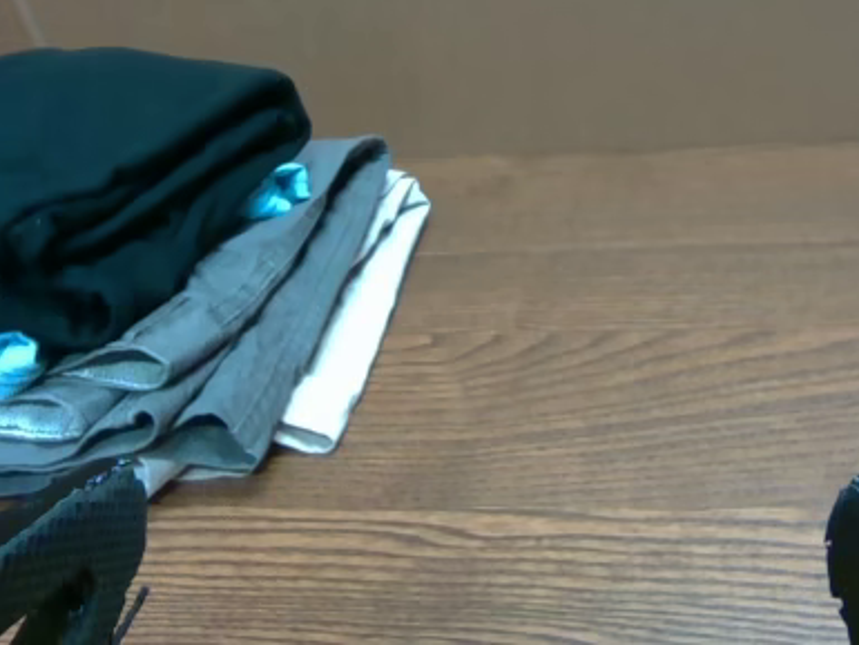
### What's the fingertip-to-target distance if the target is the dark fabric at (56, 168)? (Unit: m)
0.301 metres away.

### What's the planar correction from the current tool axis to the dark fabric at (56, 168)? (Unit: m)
You'd move 0.193 metres left and 0.037 metres down.

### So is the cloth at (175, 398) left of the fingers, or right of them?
Left, no doubt.

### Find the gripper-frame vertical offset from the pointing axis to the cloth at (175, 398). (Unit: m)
The gripper should go 0.112 metres down.

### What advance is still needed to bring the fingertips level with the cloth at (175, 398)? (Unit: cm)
Around 16.5 centimetres to go.

